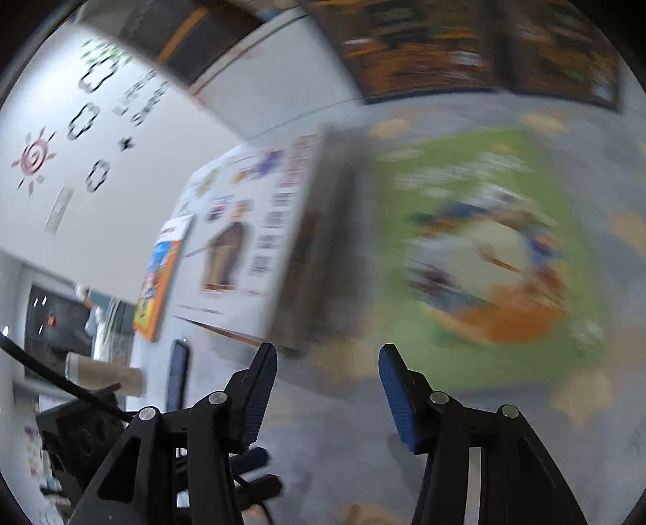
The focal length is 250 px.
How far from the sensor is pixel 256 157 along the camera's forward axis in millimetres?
266

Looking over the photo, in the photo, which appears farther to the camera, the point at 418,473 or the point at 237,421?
the point at 418,473

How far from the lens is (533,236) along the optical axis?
13.6 centimetres

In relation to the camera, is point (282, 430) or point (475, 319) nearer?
point (475, 319)

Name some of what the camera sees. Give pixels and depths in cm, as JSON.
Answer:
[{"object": "orange-and-blue book", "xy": [160, 279], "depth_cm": 44.7}, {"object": "phone", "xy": [178, 376], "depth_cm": 30.2}]

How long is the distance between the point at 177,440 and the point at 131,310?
5.178ft

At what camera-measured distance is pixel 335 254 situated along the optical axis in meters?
0.227

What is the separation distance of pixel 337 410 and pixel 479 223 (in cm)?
18.5

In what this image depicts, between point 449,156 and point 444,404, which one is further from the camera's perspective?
point 449,156

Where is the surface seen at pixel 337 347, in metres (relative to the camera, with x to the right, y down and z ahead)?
(0.010, 0.051, 0.197)

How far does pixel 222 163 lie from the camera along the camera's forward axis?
0.506m

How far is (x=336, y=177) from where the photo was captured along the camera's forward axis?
0.222 m

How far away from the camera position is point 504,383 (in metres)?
0.123

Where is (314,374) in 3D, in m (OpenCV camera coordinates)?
(-0.009, 0.075, 0.200)

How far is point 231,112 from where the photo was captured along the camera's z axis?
1.249ft

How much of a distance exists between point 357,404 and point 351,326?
0.062 meters

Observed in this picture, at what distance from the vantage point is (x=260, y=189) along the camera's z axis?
0.232 metres

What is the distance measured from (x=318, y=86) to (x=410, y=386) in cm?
41.9
